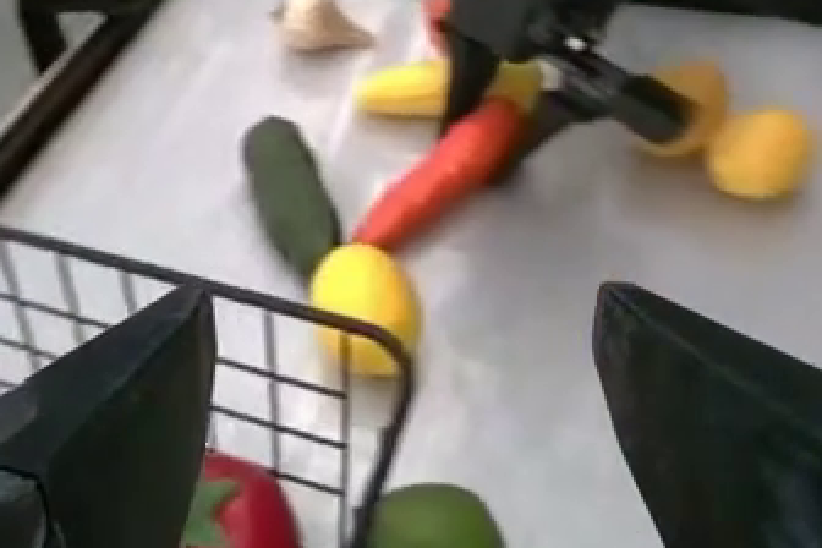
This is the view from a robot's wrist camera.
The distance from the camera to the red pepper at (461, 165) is 44.4 centimeters.
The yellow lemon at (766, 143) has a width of 5.4 centimeters.
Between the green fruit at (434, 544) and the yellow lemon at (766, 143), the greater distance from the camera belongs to the yellow lemon.
